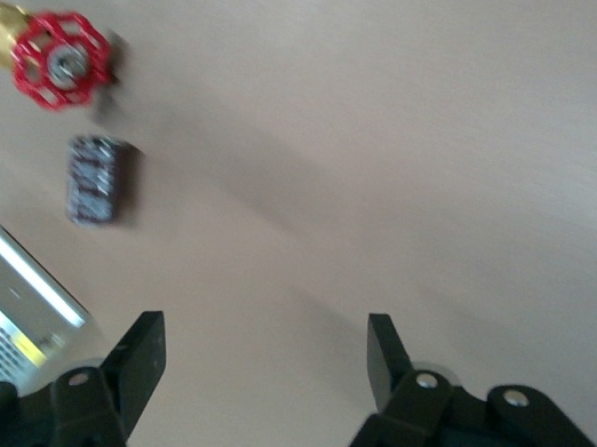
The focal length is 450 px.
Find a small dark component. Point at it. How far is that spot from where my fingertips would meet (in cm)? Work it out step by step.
Where the fingertips would meet: pixel (265, 344), depth ≈ 16.4 cm
Small dark component: pixel (97, 158), depth ≈ 24.2 cm
Ahead = object depth - fingertip depth = 24.2 - 16.4 = 7.8 cm
Right of the fingertips ≈ -9.6 cm
Down from the fingertips ≈ -7.3 cm
Distance = √(ahead² + right² + down²) = √(7.8² + (-9.6)² + (-7.3)²) = 14.4 cm
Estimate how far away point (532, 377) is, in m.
0.239
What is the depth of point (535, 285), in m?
0.229
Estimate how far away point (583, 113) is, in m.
0.208
